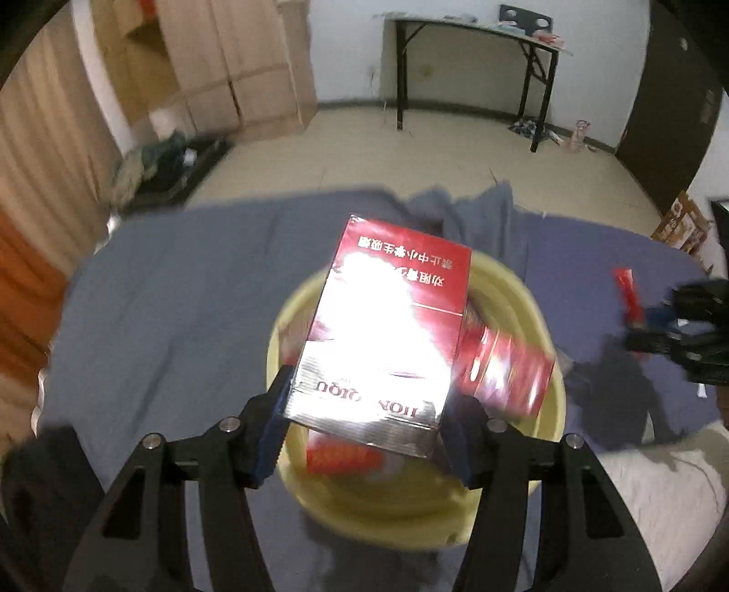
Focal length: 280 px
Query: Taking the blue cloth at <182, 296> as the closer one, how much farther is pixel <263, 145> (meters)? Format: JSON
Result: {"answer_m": 1.112}
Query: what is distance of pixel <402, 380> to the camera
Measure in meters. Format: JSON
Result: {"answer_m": 0.094}
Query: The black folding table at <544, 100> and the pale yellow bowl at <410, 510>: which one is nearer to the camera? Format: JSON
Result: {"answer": "pale yellow bowl"}
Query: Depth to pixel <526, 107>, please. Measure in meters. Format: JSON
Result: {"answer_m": 1.311}
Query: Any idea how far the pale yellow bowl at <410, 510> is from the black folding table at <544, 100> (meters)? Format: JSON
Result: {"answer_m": 1.702}
